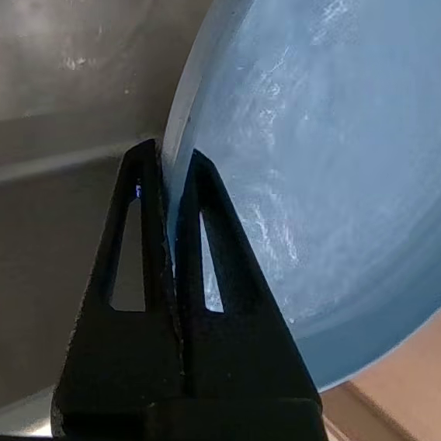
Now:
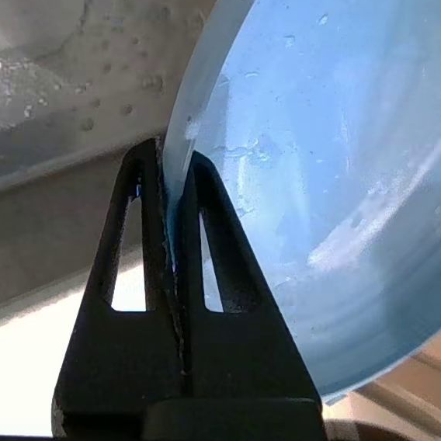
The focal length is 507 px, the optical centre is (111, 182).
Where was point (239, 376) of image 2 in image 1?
on the gripper
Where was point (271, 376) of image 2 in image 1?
on the gripper
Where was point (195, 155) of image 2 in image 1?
on the gripper
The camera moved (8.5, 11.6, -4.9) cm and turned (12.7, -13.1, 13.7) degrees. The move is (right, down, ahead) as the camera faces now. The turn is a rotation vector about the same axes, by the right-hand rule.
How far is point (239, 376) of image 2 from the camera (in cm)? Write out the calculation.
Match in image 1: it moves with the camera, so can't triangulate
Depth ~ 7.5 cm
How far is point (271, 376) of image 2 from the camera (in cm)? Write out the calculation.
Match in image 1: it moves with the camera, so can't triangulate
Depth ~ 7.5 cm
